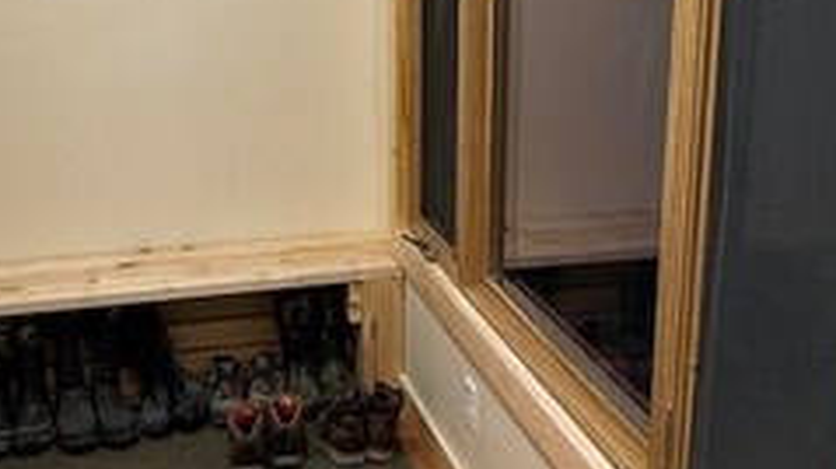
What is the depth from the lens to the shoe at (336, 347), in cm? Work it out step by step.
Edges: (335, 288), (339, 392)
Real span parallel to the image plane ≈ 36.1 cm
Span in pixels = √((339 - 335)² + (392 - 288)²) = 104 px
Focal length ≈ 1100 px
Depth = focal length · real span / span in pixels = 1100 · 36.1 / 104 = 381.8 cm
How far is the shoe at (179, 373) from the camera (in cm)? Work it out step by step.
Edges: (168, 314), (182, 433)
Real span parallel to the image plane ≈ 38.2 cm
Span in pixels = √((182 - 168)² + (433 - 314)²) = 120 px
Depth = focal length · real span / span in pixels = 1100 · 38.2 / 120 = 350.2 cm
